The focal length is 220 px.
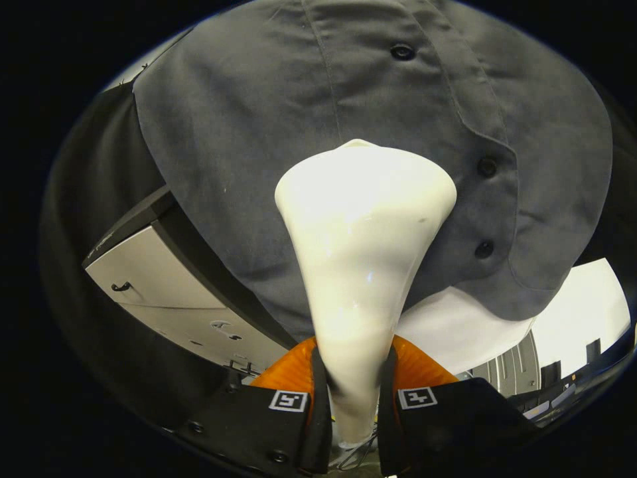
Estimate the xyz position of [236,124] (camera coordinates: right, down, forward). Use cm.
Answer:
(-5.8, -8.7, 11.9)

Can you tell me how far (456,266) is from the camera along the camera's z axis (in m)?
0.143

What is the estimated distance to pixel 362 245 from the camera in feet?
0.336

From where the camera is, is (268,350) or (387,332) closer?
(387,332)

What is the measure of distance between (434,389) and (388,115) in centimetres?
15.7

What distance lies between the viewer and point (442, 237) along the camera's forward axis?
0.134 m

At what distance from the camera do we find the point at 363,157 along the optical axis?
0.350 ft

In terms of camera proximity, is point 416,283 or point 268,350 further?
point 268,350

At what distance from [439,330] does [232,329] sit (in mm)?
315

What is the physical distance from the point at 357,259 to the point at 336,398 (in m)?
0.091

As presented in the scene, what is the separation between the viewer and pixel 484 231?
0.122m

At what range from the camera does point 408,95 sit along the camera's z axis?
0.092 metres

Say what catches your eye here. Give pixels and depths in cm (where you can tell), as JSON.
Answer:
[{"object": "plain light-grey cabinet", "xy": [168, 292]}, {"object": "grey button-up shirt", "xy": [334, 112], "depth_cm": 10.9}]

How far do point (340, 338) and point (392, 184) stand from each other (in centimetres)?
9.2

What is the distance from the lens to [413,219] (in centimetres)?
10.4

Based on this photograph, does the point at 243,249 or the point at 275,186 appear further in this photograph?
the point at 243,249

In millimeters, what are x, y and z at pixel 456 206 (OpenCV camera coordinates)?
(89, -26, 121)

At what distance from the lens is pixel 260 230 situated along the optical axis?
0.155m
